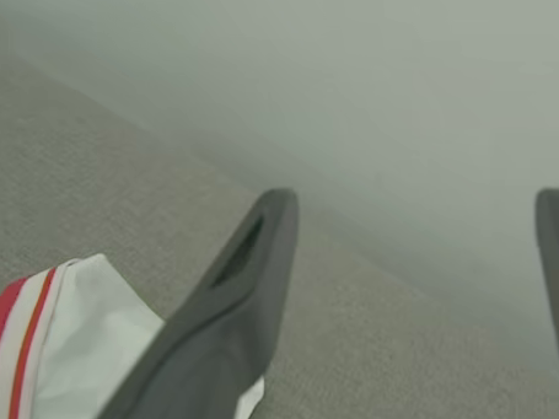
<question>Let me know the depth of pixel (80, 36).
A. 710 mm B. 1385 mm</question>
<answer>A</answer>
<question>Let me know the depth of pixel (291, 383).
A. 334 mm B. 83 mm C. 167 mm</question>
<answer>A</answer>
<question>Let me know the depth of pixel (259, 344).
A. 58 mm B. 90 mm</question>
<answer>B</answer>
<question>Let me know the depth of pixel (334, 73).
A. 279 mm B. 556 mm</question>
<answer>B</answer>
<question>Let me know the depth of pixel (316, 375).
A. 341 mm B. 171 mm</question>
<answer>A</answer>
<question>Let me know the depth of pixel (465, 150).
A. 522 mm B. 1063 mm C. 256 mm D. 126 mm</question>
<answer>A</answer>
